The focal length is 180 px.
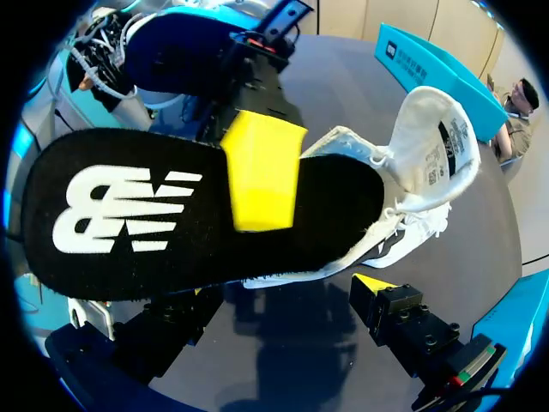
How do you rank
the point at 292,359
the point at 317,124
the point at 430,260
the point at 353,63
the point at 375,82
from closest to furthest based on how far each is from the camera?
the point at 292,359
the point at 430,260
the point at 317,124
the point at 375,82
the point at 353,63

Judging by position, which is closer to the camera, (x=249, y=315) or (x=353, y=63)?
(x=249, y=315)

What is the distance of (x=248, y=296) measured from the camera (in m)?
0.186

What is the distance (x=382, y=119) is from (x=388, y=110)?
0.044 metres

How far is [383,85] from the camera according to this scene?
31.1cm

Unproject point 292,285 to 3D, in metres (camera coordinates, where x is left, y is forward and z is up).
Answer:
(-0.007, 0.188, -0.082)

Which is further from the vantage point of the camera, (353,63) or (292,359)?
(353,63)

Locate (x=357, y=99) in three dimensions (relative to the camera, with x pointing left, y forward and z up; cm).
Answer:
(-14.0, 28.8, 22.2)

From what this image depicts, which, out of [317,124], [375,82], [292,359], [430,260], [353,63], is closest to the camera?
[292,359]

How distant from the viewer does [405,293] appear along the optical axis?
2.66 inches

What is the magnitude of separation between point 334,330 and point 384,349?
7.8cm

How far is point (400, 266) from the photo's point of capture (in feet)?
0.603

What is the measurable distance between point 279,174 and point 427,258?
240 mm

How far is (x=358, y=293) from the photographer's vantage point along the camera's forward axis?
10.0 cm

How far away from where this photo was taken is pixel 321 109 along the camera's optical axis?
27.8 cm

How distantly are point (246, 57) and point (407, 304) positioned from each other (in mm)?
142

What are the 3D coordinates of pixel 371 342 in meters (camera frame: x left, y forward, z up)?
(-0.101, 0.155, -0.155)

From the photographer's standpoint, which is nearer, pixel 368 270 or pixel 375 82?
pixel 368 270

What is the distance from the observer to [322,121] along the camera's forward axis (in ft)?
0.875

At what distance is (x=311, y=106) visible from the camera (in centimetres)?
28.2

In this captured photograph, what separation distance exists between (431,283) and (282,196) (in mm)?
247

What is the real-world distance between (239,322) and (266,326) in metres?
0.031

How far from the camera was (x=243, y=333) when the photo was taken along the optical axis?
0.170 metres
